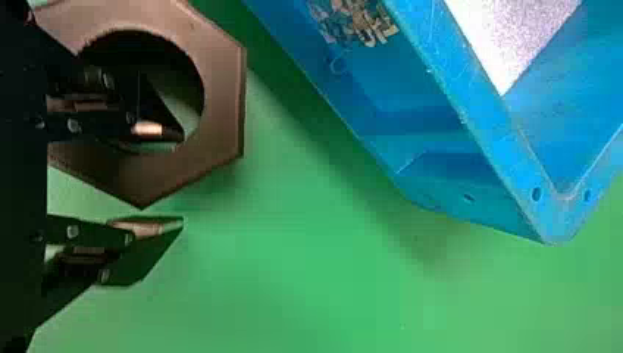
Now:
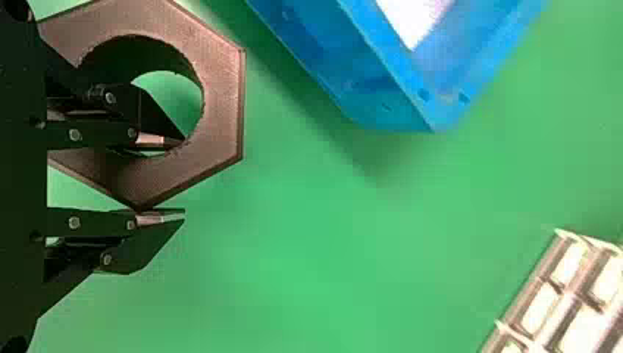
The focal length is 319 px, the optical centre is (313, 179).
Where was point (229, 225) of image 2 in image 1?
[243, 323]
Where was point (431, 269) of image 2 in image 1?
out of view
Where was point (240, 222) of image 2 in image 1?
[257, 319]
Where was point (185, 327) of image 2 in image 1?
out of view
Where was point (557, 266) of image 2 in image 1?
out of view
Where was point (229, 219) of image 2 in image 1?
[244, 316]
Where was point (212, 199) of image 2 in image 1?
[224, 289]
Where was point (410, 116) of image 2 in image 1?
[507, 217]
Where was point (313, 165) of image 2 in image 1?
[354, 248]
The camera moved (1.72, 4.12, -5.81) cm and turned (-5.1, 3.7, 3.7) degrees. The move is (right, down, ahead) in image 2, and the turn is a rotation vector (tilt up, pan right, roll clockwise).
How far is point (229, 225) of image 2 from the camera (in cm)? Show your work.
In image 1: (243, 323)
Lens distortion: small
Corrected for the turn = (243, 323) rotated by (5.1, -3.7, -3.7) degrees = (232, 297)
Shift in y = 297 − 225 = 72 px
Pixels from centre = 297 − 179 = 118 px
Depth = (focal length × move down − pixels from centre × move ahead) ÷ shift = (319 × 4.12 − 118 × (-5.81)) ÷ 72 = (1314.28 − (-685.58)) ÷ 72 = 1999.86 ÷ 72 = 27.8 cm
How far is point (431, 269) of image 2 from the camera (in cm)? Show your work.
In image 1: out of view, so can't triangulate
Depth by eye ≈ 37.1 cm
